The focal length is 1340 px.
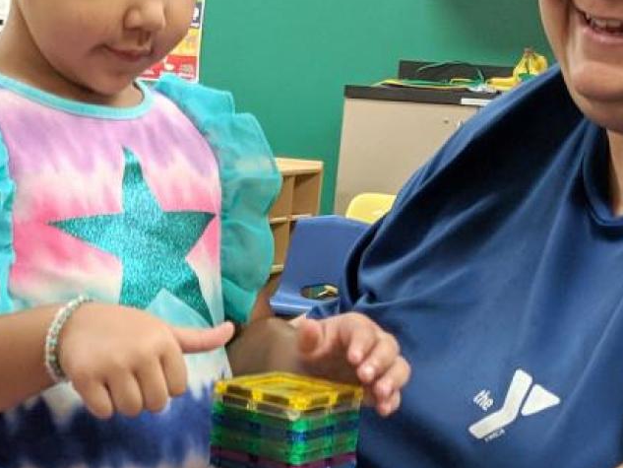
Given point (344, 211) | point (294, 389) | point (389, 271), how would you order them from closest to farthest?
point (294, 389) < point (389, 271) < point (344, 211)

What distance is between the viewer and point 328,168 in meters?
5.89

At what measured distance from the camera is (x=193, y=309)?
121cm

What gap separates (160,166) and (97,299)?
0.49ft

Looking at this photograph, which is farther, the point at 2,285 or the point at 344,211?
the point at 344,211

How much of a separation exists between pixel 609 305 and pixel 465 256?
21 centimetres

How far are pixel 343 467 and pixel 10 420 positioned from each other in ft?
0.98

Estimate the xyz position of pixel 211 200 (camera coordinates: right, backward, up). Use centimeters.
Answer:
(-10, -128, 3)

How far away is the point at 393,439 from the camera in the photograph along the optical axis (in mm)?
1209

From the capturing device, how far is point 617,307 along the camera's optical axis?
1107mm

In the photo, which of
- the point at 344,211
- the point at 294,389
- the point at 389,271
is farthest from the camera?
the point at 344,211

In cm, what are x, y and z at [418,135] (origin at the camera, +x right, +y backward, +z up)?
(38, -513, 37)

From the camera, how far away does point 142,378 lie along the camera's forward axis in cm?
90

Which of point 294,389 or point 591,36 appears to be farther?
point 591,36

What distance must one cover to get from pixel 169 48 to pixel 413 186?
1.12 ft

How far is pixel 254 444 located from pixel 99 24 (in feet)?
1.23

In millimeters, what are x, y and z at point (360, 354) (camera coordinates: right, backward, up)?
(37, -1103, -96)

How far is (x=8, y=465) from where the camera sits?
1.12 meters

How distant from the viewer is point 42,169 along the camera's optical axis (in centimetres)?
113

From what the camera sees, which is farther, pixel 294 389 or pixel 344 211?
pixel 344 211

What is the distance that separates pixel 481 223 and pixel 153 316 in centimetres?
45

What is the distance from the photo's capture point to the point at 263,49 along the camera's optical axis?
5941 millimetres

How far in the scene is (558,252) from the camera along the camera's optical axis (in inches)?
47.8
